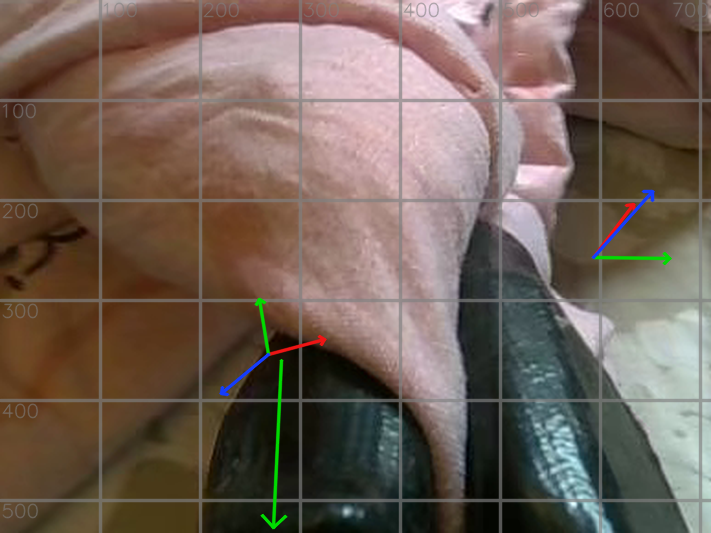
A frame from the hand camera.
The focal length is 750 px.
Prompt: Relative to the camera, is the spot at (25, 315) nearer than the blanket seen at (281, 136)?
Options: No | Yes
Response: No

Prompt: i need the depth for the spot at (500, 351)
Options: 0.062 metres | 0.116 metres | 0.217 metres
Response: 0.062 metres

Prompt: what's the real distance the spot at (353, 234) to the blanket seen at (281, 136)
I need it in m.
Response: 0.015 metres

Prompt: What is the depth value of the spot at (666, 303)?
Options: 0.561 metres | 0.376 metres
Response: 0.376 metres

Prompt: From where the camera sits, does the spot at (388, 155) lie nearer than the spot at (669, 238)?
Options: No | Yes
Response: Yes

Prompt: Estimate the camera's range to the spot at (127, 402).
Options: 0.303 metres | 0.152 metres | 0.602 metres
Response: 0.303 metres

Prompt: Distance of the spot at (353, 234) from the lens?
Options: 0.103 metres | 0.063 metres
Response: 0.063 metres

